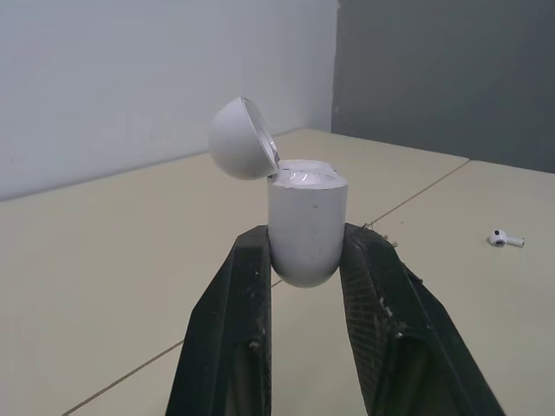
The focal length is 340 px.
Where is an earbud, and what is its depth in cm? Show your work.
Pixel: (498, 238)
Edges: (488, 238), (523, 238)
Size in pixels = 523 - 488 = 35 px
Physical size ~ 3.7 cm
Depth = focal length * physical size / size in pixels = 340 * 3.7 / 35 = 35.9 cm
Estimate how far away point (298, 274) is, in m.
0.085
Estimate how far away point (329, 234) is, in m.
0.082
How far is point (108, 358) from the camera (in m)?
0.223
